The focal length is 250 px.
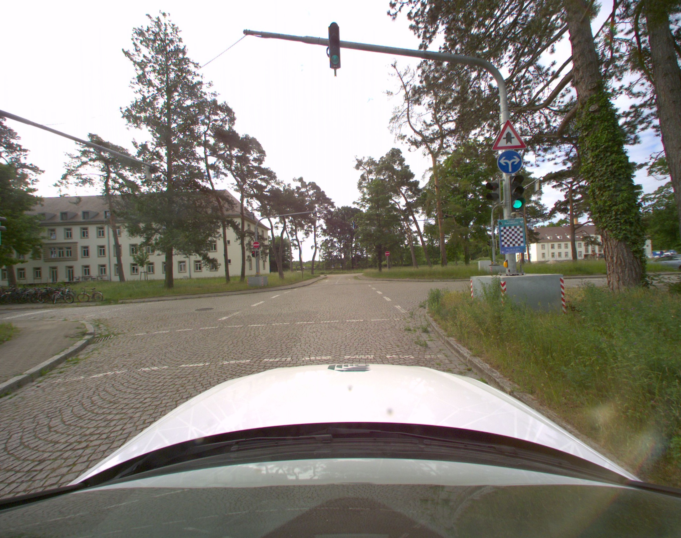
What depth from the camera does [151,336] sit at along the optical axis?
22.8 ft

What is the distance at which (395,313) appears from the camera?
8148 mm

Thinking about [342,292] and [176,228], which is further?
[176,228]

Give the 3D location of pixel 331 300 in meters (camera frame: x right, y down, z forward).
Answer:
(-0.62, 1.54, 11.84)

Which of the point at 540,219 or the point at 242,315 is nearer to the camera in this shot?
the point at 242,315

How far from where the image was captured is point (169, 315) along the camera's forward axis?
9978mm

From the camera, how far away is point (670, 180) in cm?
639

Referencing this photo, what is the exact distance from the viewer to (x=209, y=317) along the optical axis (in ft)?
30.0

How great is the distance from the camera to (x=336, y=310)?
29.5 feet

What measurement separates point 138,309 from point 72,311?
3693 mm

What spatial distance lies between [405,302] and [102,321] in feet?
39.0

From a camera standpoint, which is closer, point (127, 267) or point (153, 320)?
point (153, 320)

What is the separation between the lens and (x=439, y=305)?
728 cm

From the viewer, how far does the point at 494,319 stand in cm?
459

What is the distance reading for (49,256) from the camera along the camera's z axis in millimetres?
46862

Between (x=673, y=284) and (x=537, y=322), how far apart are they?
5485mm

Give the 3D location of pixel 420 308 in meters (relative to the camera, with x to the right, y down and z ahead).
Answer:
(2.67, 1.42, 9.03)

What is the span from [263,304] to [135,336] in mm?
5103

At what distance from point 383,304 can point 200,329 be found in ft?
20.6

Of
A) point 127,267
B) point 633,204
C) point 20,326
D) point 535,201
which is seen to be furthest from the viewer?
point 535,201

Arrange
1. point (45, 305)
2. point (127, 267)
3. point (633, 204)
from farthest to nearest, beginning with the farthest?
point (127, 267) → point (45, 305) → point (633, 204)

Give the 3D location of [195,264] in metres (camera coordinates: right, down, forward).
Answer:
(-27.53, -0.59, 46.88)

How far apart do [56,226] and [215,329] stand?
210 feet
